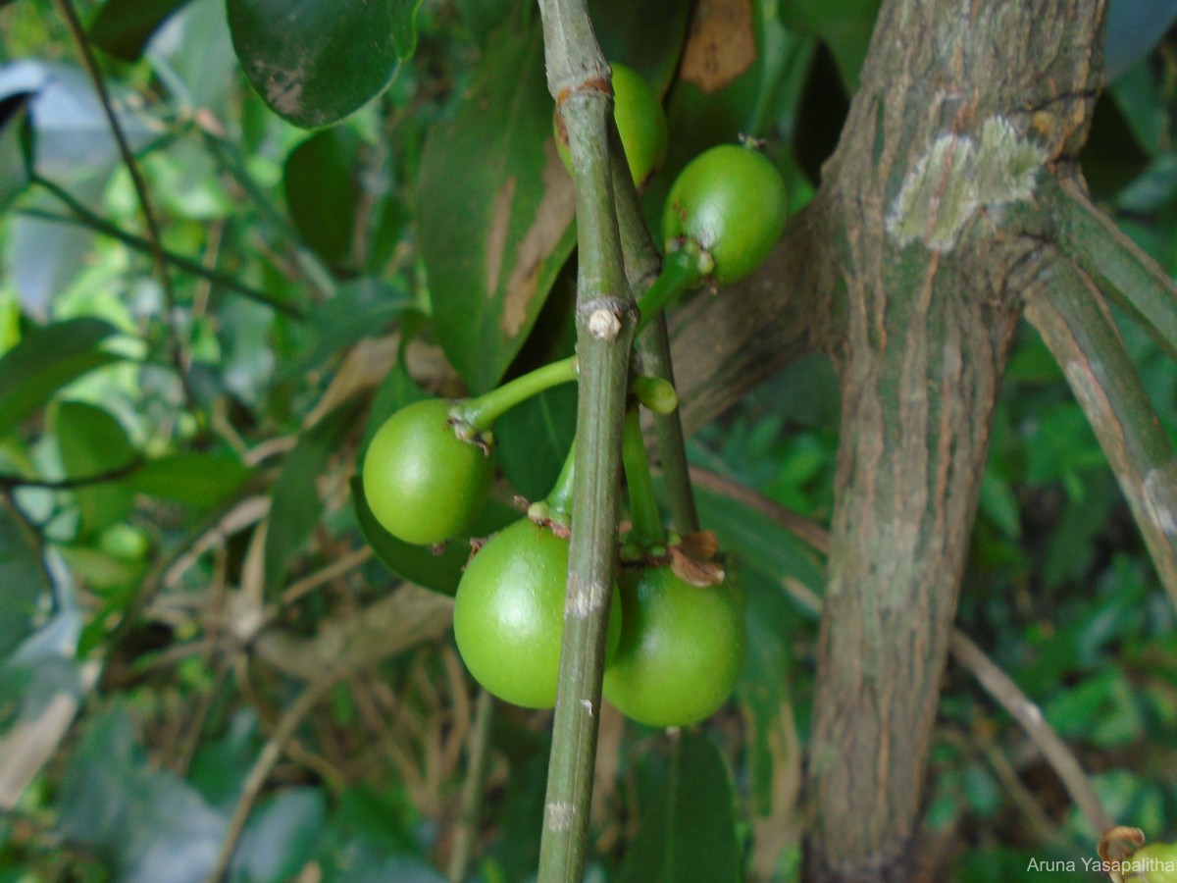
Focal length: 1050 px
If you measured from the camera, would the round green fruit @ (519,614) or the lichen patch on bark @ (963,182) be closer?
Closer: the round green fruit
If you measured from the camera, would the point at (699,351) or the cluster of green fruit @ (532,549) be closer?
Closer: the cluster of green fruit @ (532,549)
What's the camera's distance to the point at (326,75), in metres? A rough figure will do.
About 0.15 metres from the camera.
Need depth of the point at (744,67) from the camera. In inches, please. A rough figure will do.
7 inches from the camera.
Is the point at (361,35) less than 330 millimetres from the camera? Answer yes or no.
Yes
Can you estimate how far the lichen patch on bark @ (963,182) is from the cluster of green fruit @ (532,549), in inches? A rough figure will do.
About 3 inches.
